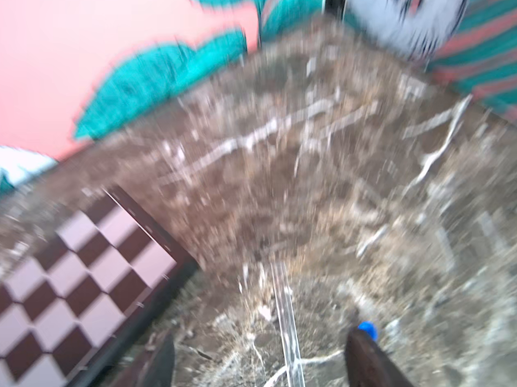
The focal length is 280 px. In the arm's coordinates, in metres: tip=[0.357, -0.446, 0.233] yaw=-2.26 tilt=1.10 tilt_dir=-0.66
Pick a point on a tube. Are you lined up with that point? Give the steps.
Tube: pixel (289, 352)
Going straight down, the gripper lands at: (270, 377)
Error right in the picture: about 0.019 m
Error up in the picture: about 0.018 m
Picture right, in the arm's axes = (cos(yaw), sin(yaw)) = (cos(-2.26), sin(-2.26)) = (-0.636, -0.772)
Picture up, in the arm's axes = (-sin(yaw), cos(yaw)) = (0.772, -0.636)
Move = error right * picture right + error up * picture up = 0.019 * (-0.636, -0.772) + 0.018 * (0.772, -0.636) = (0.002, -0.026) m
New position = tip + move = (0.357, -0.446) + (0.002, -0.026) = (0.359, -0.472) m
Distance to move = sqrt(0.002^2 + (-0.026)^2) = 0.026 m
Lined up (within 0.02 m)? 0.026 >= 0.02, so no
